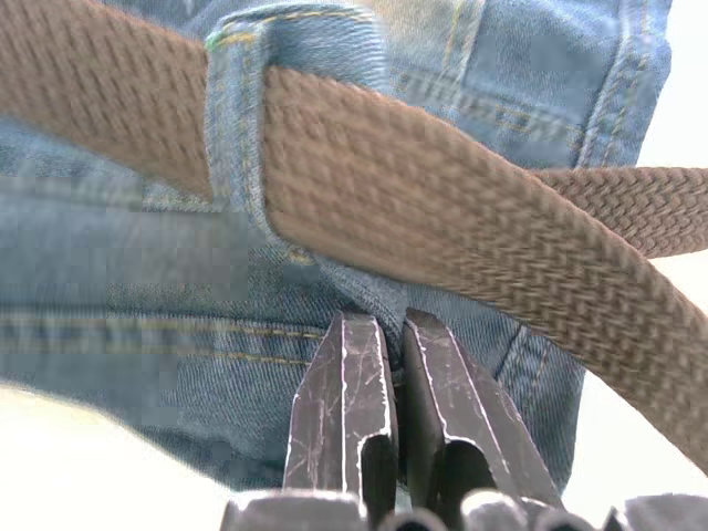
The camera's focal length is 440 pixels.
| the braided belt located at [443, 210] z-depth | 8.1 cm |
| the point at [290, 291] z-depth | 10.2 cm |
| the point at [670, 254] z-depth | 12.4 cm |
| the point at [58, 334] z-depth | 10.7 cm |
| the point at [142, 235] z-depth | 11.3 cm |
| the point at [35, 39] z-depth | 8.9 cm |
